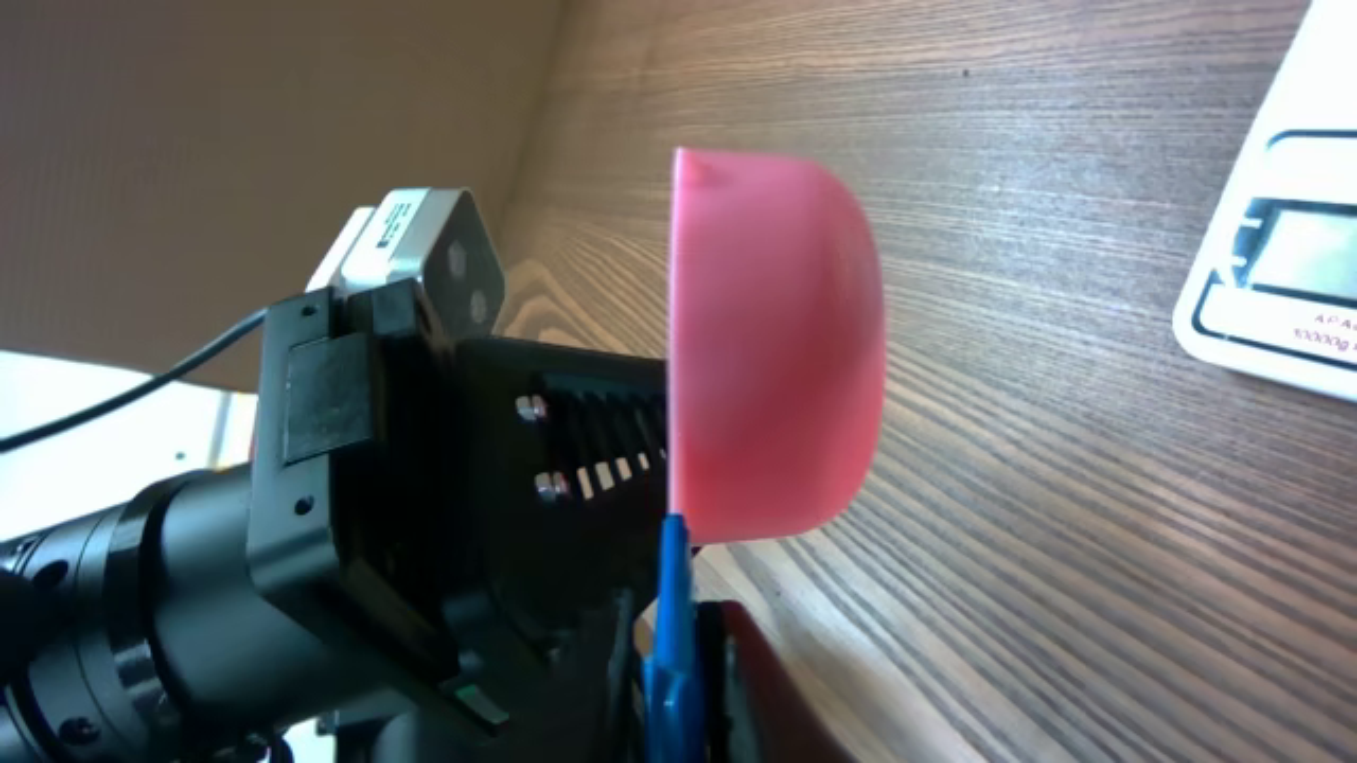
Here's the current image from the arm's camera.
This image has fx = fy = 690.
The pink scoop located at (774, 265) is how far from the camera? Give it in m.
about 0.111 meters
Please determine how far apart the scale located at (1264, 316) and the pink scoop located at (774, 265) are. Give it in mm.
about 156 millimeters
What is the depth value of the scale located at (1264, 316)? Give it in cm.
about 18.0 centimeters
